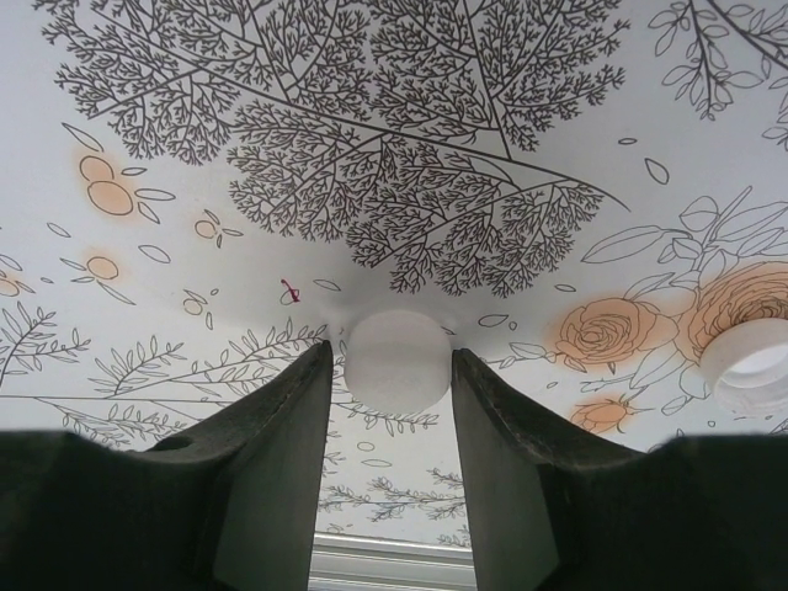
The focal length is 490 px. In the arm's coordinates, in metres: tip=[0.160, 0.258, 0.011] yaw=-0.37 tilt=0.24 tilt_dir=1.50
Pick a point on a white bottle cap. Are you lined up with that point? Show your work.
White bottle cap: at (394, 362)
Spot straight below the gripper: (390, 355)
Error right in the picture ≈ 0.002 m
Error up in the picture ≈ 0.007 m
Picture right, in the arm's axes = (cos(yaw), sin(yaw)) = (cos(-0.37), sin(-0.37)) = (0.932, -0.362)
Picture up, in the arm's axes = (-sin(yaw), cos(yaw)) = (0.362, 0.932)
Move = error right · picture right + error up · picture up = 0.002 · (0.932, -0.362) + 0.007 · (0.362, 0.932) = (0.004, 0.006) m
Target = tip + move = (0.160, 0.258) + (0.004, 0.006) = (0.164, 0.264) m
Distance to move = √(0.004² + 0.006²) = 0.007 m
Lined up (within 0.02 m)? 0.007 < 0.02, so yes
